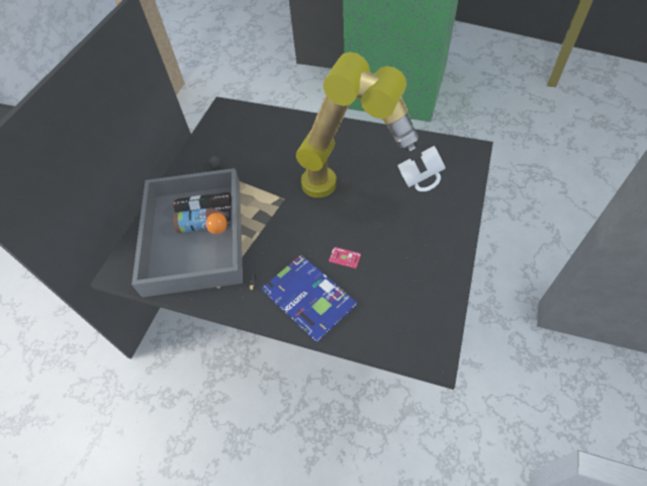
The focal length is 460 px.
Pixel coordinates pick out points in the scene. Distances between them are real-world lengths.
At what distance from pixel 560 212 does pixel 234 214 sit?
178.7 cm

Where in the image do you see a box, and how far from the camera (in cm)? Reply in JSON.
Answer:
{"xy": [203, 201], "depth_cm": 148.9}

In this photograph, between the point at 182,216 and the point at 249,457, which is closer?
the point at 182,216

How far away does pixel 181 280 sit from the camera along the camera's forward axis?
51.86 inches

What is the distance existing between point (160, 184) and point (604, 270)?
1.55 m

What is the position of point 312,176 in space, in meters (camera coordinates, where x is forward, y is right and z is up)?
(1.494, -0.034, 0.215)

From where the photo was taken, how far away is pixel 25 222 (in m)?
1.37

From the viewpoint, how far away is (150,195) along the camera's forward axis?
1516 mm

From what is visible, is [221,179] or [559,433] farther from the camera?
[559,433]

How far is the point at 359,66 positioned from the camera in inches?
45.10

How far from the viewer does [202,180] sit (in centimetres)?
154.5

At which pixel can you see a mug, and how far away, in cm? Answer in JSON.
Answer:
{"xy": [431, 166], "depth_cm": 126.8}

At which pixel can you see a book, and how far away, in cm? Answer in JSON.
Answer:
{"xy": [309, 298], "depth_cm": 131.9}

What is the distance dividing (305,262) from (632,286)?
117.0 cm

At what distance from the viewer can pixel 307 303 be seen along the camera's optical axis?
1311mm

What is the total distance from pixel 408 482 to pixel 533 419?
0.56 metres

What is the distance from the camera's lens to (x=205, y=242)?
1459 mm

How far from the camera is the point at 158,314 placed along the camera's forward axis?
2.19m

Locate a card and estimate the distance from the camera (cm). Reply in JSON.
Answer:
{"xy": [345, 257], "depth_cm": 140.0}

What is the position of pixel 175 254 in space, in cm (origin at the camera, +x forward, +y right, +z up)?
(143.9, -46.2, -3.6)

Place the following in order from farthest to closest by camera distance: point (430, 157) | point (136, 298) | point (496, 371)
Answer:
point (496, 371) → point (136, 298) → point (430, 157)
